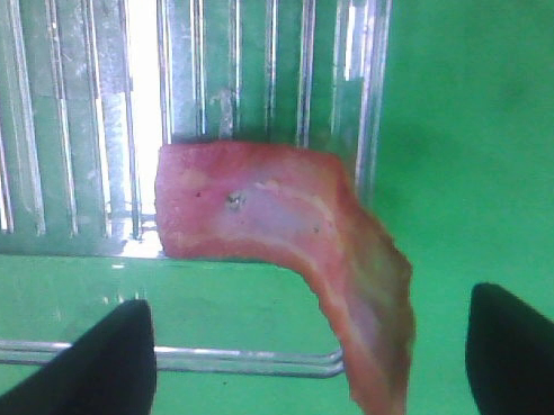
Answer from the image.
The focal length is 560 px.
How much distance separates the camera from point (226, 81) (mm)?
177 mm

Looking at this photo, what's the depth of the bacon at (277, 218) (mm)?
185 mm

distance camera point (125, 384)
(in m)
0.105 m

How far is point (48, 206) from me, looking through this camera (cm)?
19.5 cm

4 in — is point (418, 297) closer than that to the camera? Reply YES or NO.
NO

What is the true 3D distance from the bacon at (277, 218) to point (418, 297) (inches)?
2.4 in

